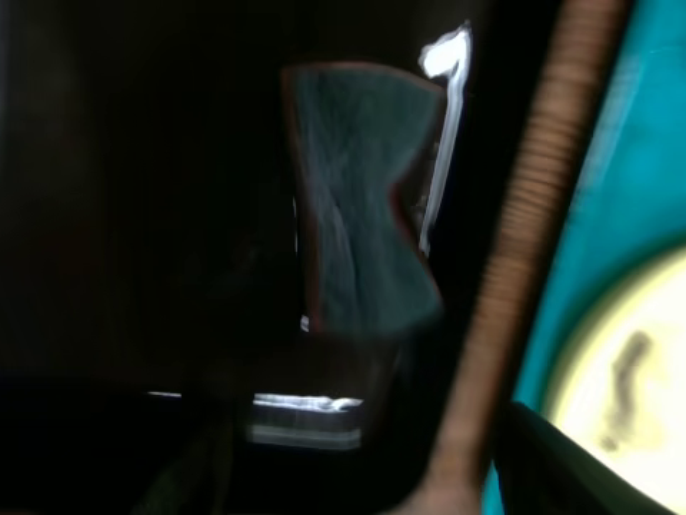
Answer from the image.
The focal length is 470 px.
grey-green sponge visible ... yes
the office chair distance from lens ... not in the image
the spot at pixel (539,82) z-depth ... 0.17 metres
